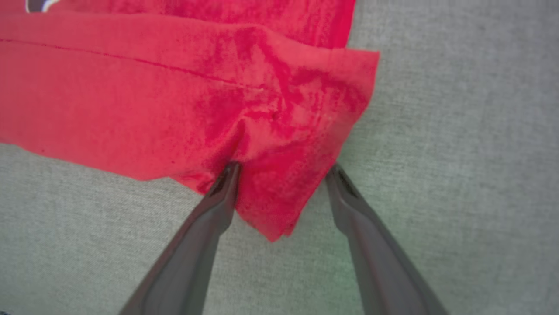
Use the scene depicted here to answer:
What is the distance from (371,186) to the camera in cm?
9.8

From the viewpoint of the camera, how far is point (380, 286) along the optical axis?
0.193 feet

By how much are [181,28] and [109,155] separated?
68 millimetres

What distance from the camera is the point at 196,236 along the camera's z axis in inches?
2.70

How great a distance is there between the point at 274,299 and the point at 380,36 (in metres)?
0.135

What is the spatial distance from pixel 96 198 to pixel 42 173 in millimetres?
36

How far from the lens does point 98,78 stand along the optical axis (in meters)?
0.097

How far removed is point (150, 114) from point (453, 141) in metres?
0.137

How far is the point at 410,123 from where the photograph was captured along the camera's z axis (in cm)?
9.5

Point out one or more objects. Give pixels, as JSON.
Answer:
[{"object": "garment", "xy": [279, 206]}]

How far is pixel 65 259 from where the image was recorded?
4.60 inches

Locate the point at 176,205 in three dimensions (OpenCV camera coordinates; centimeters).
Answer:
(-5.1, 2.5, 10.5)

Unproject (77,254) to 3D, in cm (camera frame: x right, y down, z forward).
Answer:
(-11.4, 5.6, 11.5)

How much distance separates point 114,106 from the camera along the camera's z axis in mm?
97

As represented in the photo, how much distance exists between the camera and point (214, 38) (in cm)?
8.9
